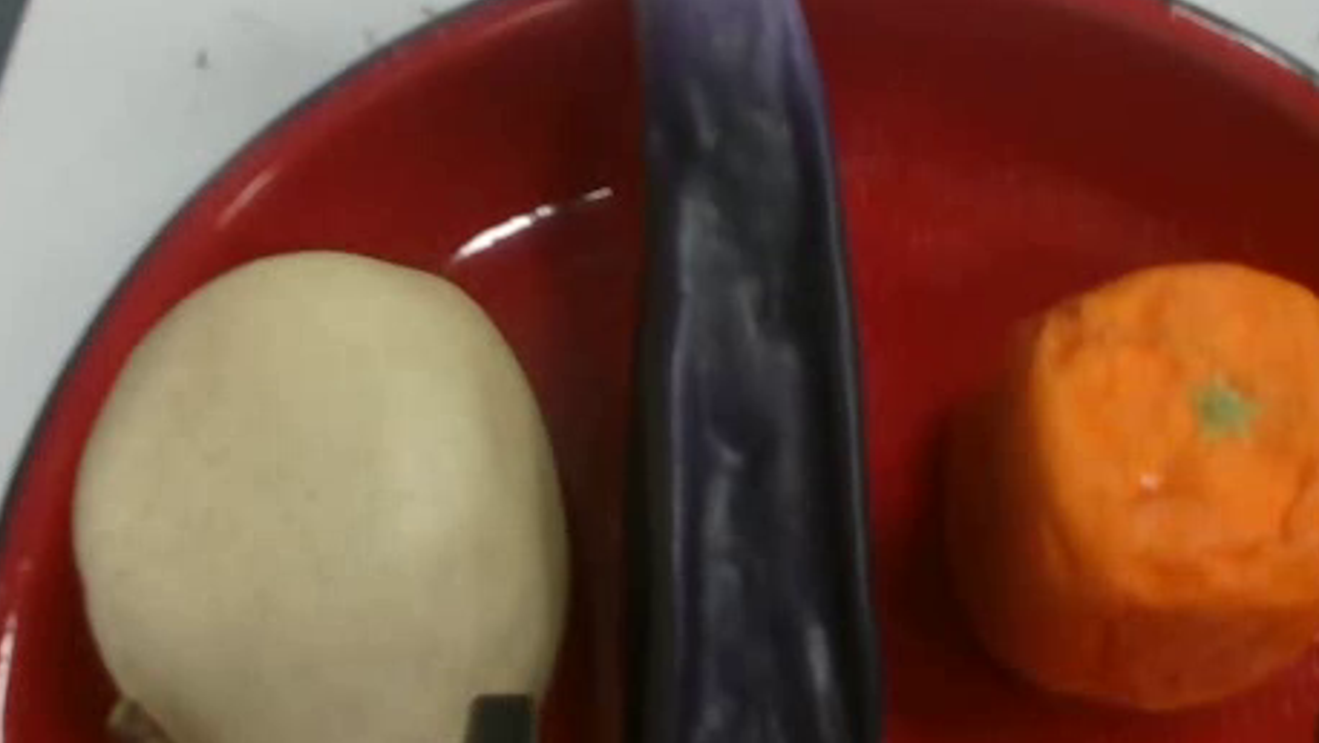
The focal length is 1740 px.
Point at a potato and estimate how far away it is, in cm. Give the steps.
Location: (321, 557)
Opposite edges: (86, 620), (561, 514)
Span in pixels = sqrt((561 - 86)^2 + (620 - 514)^2) = 487 px
Actual span: about 7.0 cm
Depth = focal length * actual span / span in pixels = 1740 * 7.0 / 487 = 25.0 cm
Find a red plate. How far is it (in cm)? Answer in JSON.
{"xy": [995, 64], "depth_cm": 28.8}
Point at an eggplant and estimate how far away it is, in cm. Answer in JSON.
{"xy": [747, 465], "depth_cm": 24.8}
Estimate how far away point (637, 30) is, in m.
0.27
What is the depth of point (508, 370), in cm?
26.6
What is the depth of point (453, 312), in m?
0.26
